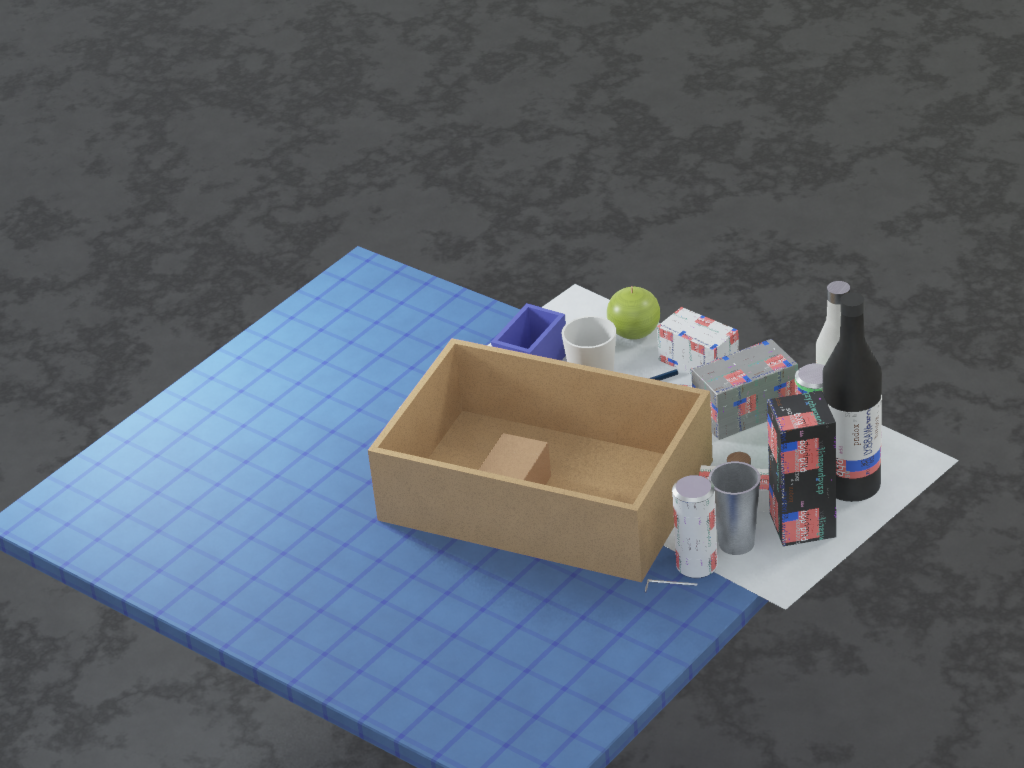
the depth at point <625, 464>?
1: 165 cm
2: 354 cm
2: 354 cm

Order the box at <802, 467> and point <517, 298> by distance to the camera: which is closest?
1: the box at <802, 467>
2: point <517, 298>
1: the box at <802, 467>

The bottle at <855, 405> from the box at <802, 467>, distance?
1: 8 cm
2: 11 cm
2: 11 cm

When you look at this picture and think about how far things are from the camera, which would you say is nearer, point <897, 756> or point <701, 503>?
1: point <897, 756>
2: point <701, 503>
2: point <701, 503>

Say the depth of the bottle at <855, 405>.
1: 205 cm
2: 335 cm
2: 335 cm

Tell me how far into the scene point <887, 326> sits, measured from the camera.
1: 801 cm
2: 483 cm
2: 483 cm

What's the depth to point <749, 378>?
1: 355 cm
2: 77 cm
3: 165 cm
1: 355 cm

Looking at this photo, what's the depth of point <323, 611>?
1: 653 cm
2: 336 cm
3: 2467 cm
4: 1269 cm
2: 336 cm

